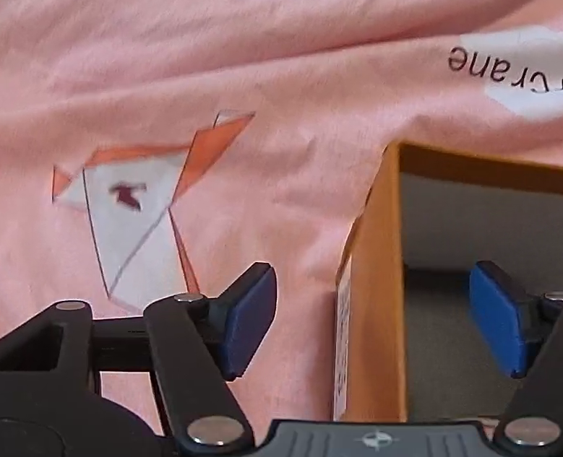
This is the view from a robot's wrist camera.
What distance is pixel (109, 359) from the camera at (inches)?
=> 3.8in
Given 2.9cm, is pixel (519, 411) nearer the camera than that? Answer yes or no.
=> no
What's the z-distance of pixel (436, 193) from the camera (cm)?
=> 19.4cm
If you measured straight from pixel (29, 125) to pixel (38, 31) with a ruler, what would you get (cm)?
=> 6.9cm
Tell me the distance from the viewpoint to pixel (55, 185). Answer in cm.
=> 25.7cm
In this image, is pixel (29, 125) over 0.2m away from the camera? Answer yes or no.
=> yes
